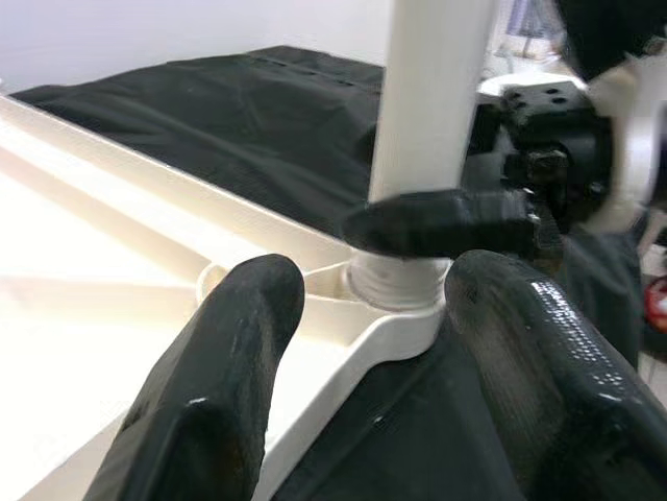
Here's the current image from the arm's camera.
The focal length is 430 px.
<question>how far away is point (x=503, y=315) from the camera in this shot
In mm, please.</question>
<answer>Approximately 72 mm</answer>
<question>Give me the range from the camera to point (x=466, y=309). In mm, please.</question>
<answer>Approximately 87 mm</answer>
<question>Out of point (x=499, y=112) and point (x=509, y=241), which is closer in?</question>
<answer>Point (x=509, y=241)</answer>
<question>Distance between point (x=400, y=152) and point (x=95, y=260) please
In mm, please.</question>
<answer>Approximately 170 mm</answer>
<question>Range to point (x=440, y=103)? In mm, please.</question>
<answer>Approximately 153 mm</answer>
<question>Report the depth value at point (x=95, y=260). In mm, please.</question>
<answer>Approximately 223 mm</answer>
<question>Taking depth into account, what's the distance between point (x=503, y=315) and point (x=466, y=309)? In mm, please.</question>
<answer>Approximately 16 mm</answer>
